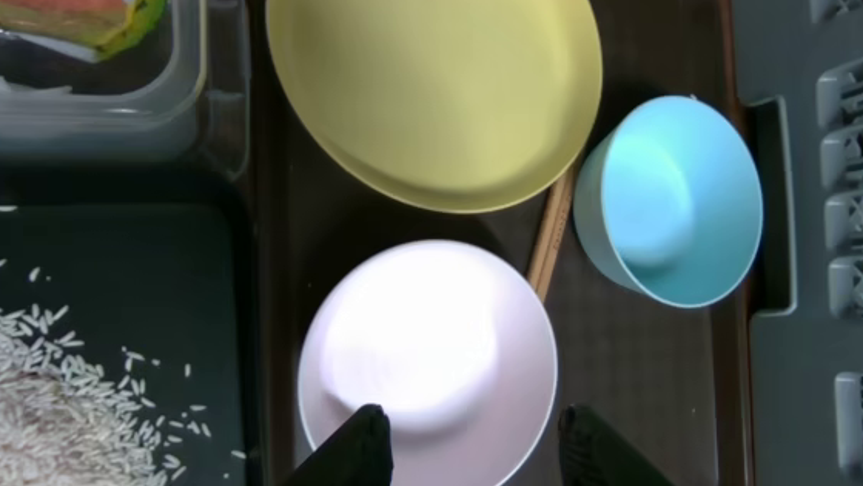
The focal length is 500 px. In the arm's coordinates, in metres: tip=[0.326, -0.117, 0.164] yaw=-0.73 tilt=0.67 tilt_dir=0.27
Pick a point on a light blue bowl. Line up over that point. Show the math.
Light blue bowl: at (668, 199)
Spot straight below the gripper: (341, 350)
Error right in the picture ≈ 0.210 m
Error up in the picture ≈ 0.089 m
Picture right, in the arm's axes = (cos(yaw), sin(yaw)) = (cos(-0.73), sin(-0.73)) = (0.745, -0.667)
Picture up, in the arm's axes = (-sin(yaw), cos(yaw)) = (0.667, 0.745)
Move = error right · picture right + error up · picture up = 0.210 · (0.745, -0.667) + 0.089 · (0.667, 0.745) = (0.216, -0.074) m
New position = tip + move = (0.326, -0.117) + (0.216, -0.074) = (0.542, -0.191) m
Length of the move = √(0.216² + (-0.074)²) = 0.228 m
Lined up to begin with (within 0.02 m)? 0.228 ≥ 0.02, so no
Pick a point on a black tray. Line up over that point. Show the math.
Black tray: at (133, 235)
Spot straight below the gripper: (341, 350)
Error right in the picture ≈ -0.090 m
Error up in the picture ≈ 0.051 m
Picture right, in the arm's axes = (cos(yaw), sin(yaw)) = (cos(-0.73), sin(-0.73)) = (0.745, -0.667)
Picture up, in the arm's axes = (-sin(yaw), cos(yaw)) = (0.667, 0.745)
Move = error right · picture right + error up · picture up = -0.090 · (0.745, -0.667) + 0.051 · (0.667, 0.745) = (-0.033, 0.098) m
New position = tip + move = (0.326, -0.117) + (-0.033, 0.098) = (0.293, -0.019) m
Length of the move = √((-0.033)² + 0.098²) = 0.103 m
Lined up to begin with (within 0.02 m)? 0.103 ≥ 0.02, so no
